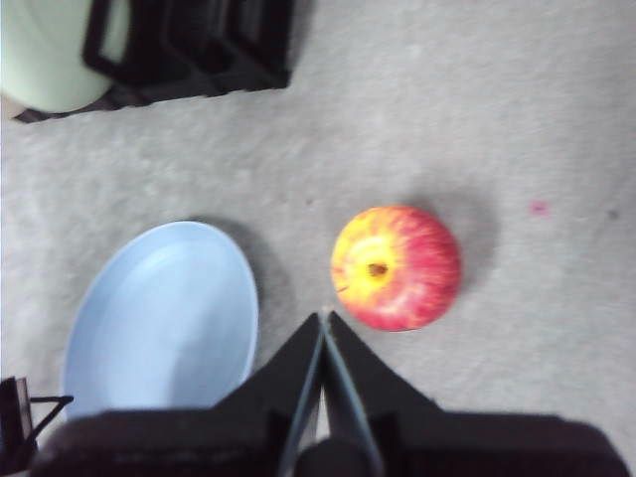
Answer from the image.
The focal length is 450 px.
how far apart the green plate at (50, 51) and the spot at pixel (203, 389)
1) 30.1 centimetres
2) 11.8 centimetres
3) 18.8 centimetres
1)
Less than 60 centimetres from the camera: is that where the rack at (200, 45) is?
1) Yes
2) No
1)
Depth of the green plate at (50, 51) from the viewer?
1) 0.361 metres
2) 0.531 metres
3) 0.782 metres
1)
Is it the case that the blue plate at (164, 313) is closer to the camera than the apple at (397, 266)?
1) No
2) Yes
1)
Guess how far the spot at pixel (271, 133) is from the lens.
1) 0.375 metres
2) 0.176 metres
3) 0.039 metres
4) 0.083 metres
1)
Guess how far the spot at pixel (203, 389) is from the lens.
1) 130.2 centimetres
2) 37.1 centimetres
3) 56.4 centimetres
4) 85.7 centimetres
2)
